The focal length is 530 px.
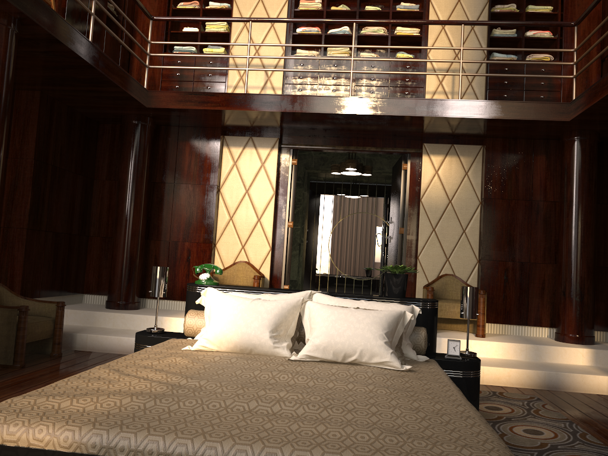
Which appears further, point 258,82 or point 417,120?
point 258,82

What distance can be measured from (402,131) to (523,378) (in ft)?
8.29

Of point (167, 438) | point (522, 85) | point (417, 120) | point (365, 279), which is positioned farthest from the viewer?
point (365, 279)

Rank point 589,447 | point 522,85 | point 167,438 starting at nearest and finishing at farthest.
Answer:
point 167,438 → point 589,447 → point 522,85

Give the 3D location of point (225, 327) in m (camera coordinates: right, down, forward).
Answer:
(-0.37, 0.47, 2.47)

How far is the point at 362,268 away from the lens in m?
7.26

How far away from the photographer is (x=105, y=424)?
1366 mm

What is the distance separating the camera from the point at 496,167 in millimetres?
5212

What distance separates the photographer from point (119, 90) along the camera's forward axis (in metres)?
4.48

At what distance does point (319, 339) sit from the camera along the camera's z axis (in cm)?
240

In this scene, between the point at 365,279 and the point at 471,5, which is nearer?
the point at 471,5

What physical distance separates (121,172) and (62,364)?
6.86 feet

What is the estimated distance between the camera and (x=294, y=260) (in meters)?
7.04

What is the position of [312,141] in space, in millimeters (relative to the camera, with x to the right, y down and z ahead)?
(92, -933, 5650)

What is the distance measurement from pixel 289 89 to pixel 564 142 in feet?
9.10

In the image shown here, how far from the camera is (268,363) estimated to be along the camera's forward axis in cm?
224

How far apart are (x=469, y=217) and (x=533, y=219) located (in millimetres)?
592

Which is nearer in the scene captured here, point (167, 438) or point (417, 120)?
point (167, 438)

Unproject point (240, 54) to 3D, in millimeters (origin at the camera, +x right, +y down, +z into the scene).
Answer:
(-680, -1869, 5665)

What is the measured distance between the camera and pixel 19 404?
4.85ft

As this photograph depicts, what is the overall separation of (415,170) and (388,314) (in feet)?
10.7

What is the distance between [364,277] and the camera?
285 inches

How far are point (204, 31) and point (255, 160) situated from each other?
5.34 feet
